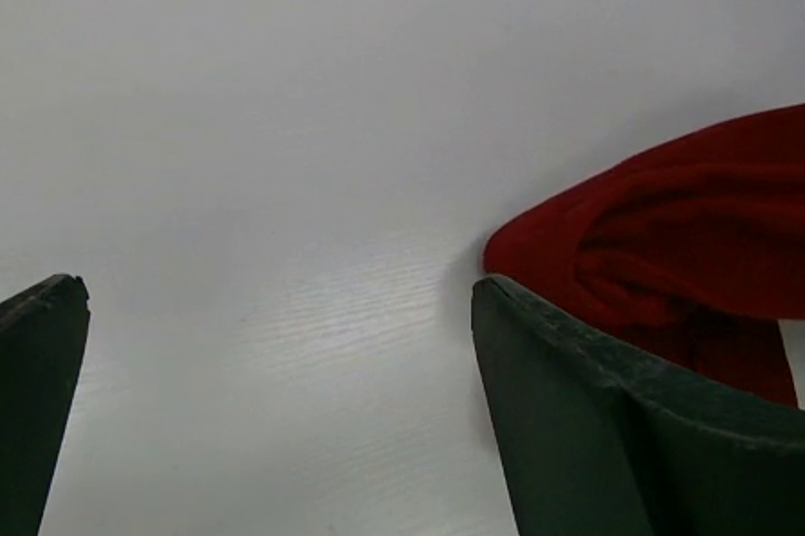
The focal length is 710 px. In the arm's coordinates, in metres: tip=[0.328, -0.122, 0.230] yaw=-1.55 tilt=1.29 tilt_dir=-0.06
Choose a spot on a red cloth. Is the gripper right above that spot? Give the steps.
Red cloth: at (739, 226)
Going straight down, the gripper lands at: (180, 405)
Offset right in the image ≈ 0.304 m
Offset up in the image ≈ 0.101 m
Image right, in the arm's axes = (cos(yaw), sin(yaw)) = (cos(-1.55), sin(-1.55)) = (0.021, -1.000)
Image up, in the arm's axes = (-sin(yaw), cos(yaw)) = (1.000, 0.021)
Move = offset right * image right + offset up * image up = 0.304 * (0.021, -1.000) + 0.101 * (1.000, 0.021) = (0.107, -0.302) m
Goal = tip + move = (0.328, -0.122) + (0.107, -0.302) = (0.435, -0.424) m
Distance to move = sqrt(0.107^2 + (-0.302)^2) = 0.320 m
Lined up (within 0.02 m)? 0.320 >= 0.02, so no
